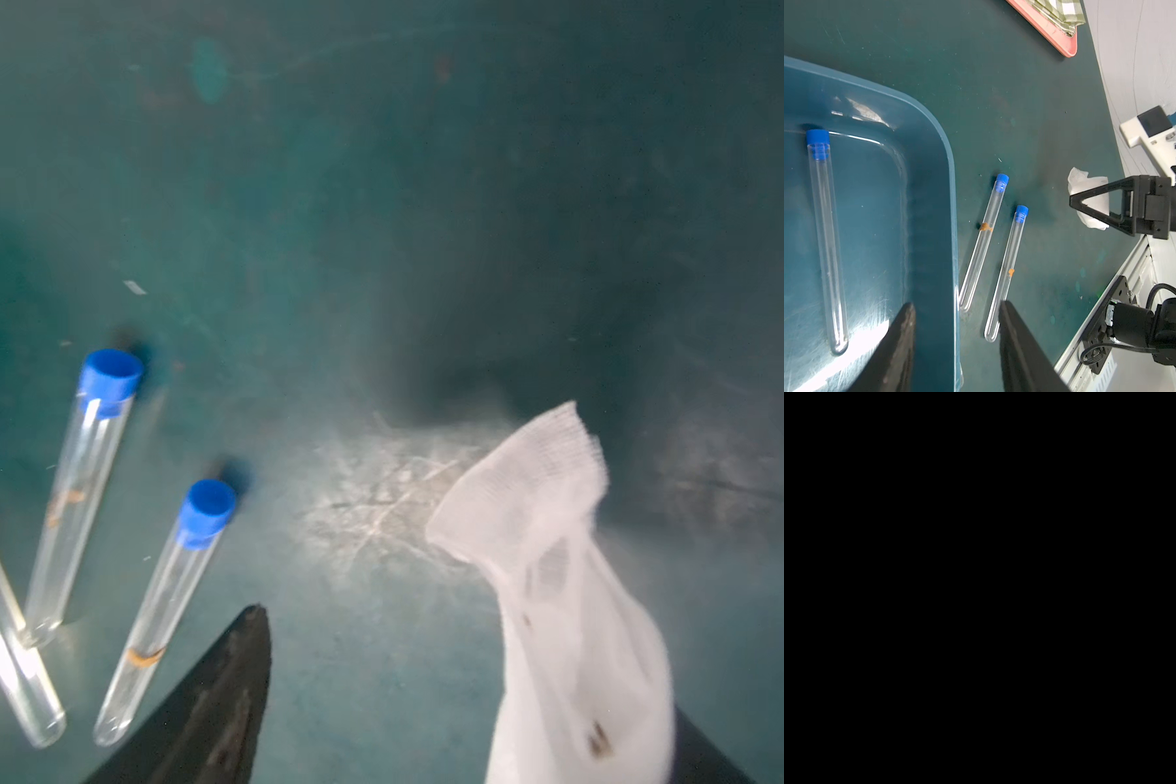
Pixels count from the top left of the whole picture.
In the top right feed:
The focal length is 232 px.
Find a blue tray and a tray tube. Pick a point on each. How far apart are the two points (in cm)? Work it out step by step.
Blue tray: at (950, 202), depth ≈ 17.7 cm
Tray tube: at (827, 238), depth ≈ 18.1 cm
Difference in the image plane ≈ 10.0 cm
Depth difference = 18.1 - 17.7 = 0.4 cm
Distance = √(difference in the image plane² + depth difference²) = √(10.0² + 0.4²) = 10.0 cm
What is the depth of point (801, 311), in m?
0.167
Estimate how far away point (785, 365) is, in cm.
15.9
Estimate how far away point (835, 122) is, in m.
0.184
